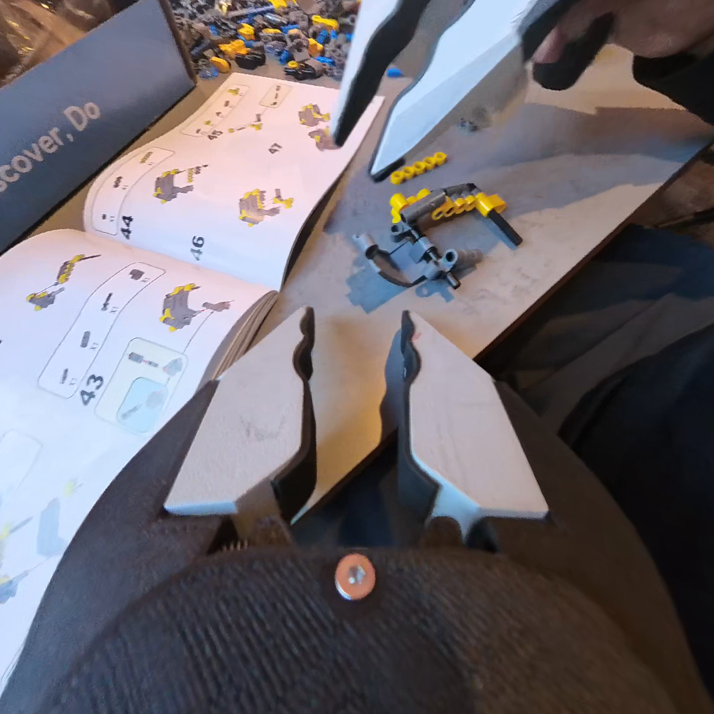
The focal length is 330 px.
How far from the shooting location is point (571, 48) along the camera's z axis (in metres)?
0.159

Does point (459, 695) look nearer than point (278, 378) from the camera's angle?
Yes

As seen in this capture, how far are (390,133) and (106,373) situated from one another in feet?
0.500

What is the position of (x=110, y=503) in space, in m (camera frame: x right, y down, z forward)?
(-0.047, 0.027, 0.065)

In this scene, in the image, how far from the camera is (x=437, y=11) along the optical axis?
13.6cm

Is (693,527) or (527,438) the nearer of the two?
(527,438)

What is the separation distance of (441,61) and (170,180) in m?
0.157

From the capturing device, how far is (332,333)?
0.163m

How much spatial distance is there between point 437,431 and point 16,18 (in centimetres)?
34.5

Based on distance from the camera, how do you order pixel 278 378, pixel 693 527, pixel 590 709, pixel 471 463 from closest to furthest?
pixel 590 709
pixel 471 463
pixel 278 378
pixel 693 527

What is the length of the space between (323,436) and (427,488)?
0.079 meters

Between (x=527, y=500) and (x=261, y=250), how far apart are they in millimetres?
157

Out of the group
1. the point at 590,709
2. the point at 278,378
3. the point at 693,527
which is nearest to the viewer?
the point at 590,709

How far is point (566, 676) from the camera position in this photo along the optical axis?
0.139 ft

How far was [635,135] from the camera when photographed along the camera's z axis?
211 millimetres

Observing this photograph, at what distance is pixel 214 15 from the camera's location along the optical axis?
288 millimetres

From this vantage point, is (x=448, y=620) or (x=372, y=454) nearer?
(x=448, y=620)

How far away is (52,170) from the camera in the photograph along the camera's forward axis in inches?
7.57

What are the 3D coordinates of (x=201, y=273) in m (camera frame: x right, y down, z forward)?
(-0.079, -0.043, 0.168)

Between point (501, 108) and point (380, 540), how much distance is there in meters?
0.193

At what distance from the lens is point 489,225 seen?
0.611 ft

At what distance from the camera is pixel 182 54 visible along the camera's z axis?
0.762ft

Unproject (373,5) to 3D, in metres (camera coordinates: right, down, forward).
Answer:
(0.006, -0.138, 0.125)
